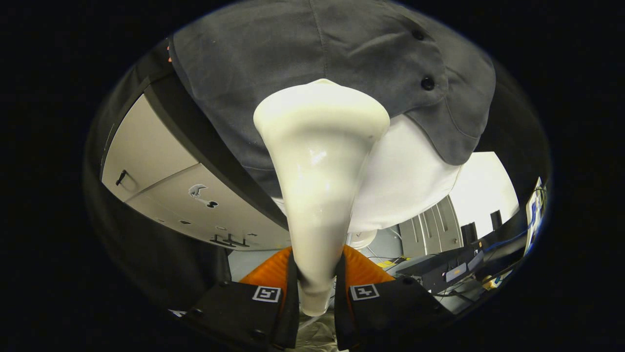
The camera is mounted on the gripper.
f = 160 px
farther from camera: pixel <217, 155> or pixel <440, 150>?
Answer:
pixel <217, 155>
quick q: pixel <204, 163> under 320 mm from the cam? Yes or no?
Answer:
yes
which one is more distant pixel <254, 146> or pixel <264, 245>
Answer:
pixel <264, 245>
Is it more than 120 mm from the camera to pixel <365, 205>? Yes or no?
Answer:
yes
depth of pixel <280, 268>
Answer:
96 mm
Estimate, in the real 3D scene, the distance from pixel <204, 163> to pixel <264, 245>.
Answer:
836 mm
